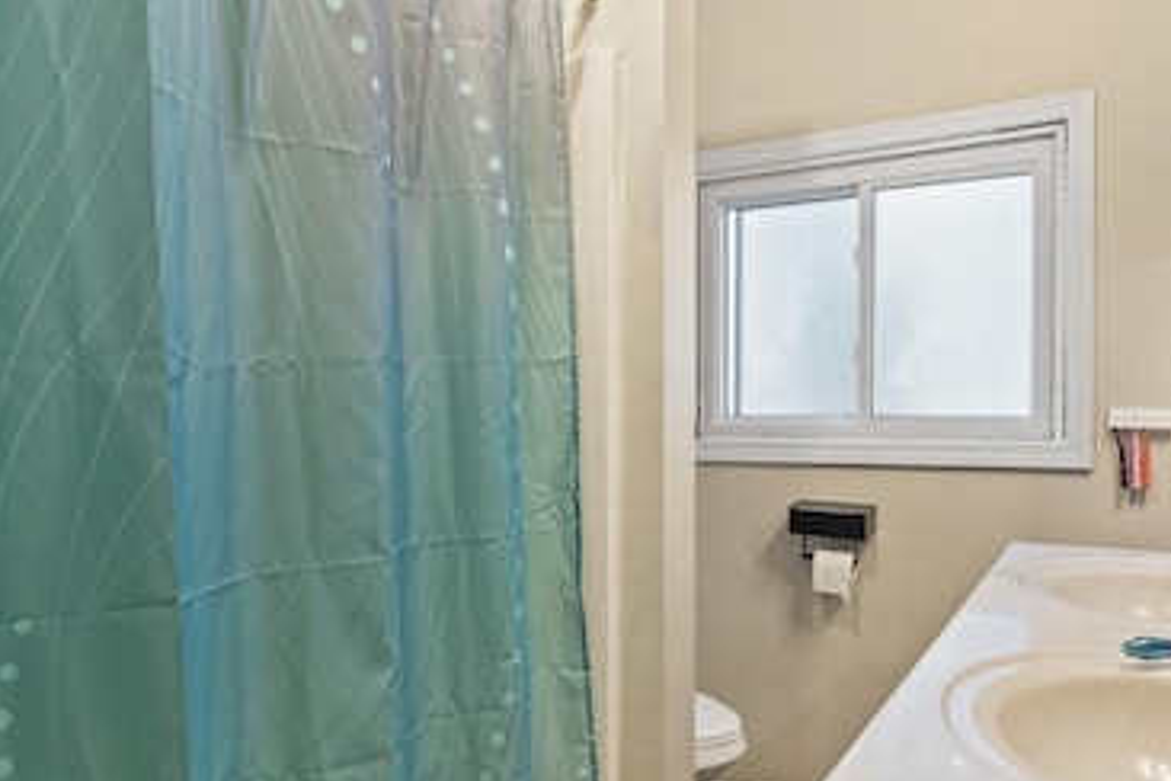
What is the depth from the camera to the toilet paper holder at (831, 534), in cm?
233.2
